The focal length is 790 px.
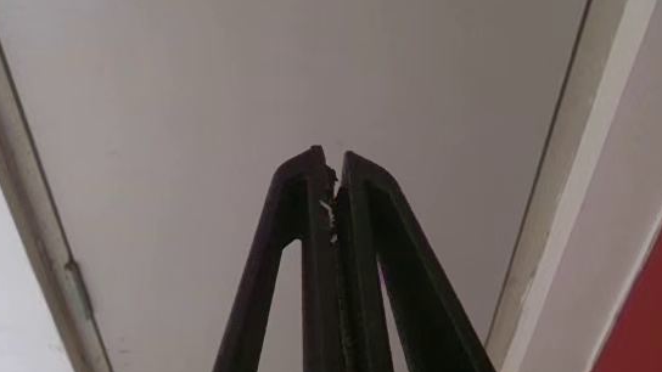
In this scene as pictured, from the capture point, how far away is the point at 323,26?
2.178 ft

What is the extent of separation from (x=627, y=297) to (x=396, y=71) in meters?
0.395

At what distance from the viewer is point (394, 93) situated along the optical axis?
719 mm

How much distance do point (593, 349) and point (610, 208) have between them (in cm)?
25.0

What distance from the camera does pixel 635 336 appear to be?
2.860 feet

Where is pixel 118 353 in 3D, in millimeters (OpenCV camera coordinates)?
(-276, 217, 1003)

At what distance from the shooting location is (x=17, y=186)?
30.20 inches

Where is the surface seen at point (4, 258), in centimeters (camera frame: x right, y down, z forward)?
(-34.5, 7.6, 80.7)

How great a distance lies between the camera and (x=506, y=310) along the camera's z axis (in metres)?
0.973

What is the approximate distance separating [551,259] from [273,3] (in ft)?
1.413

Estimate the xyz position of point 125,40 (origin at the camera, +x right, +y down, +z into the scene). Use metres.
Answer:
(-0.173, -0.123, 0.659)

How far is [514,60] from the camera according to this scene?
2.314 ft

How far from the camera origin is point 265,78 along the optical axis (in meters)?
0.697

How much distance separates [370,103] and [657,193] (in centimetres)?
29.4

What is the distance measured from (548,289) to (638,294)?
91mm

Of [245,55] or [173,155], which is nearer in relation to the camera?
[245,55]

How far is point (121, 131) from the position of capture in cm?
73.1

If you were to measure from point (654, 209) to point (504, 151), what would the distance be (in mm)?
160

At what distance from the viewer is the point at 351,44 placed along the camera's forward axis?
0.678 meters
